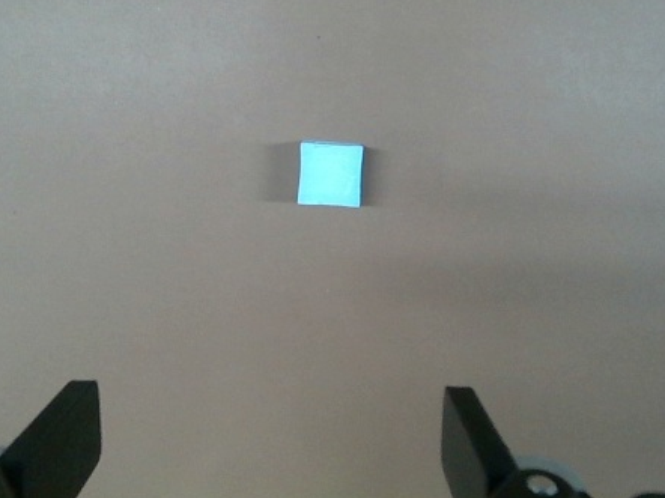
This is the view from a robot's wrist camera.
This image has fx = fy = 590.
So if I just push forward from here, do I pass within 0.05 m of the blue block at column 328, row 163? No.
